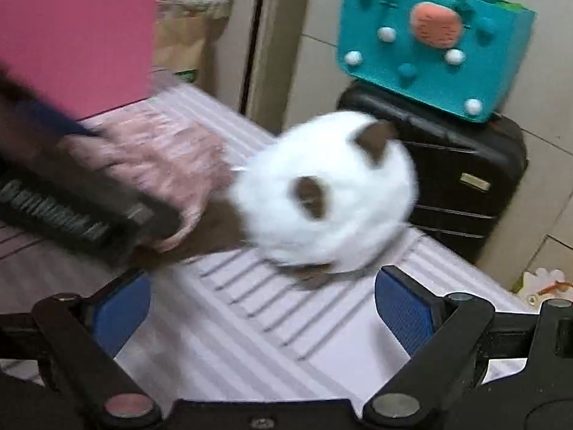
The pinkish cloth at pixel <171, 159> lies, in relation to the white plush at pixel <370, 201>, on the left side of it in the image.
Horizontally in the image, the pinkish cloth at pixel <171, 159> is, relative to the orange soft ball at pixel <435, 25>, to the left.
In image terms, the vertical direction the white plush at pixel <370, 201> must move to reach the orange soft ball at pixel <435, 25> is up.
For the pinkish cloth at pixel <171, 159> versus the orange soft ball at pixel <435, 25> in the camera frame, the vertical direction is down.
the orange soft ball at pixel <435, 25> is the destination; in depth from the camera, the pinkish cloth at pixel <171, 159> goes farther
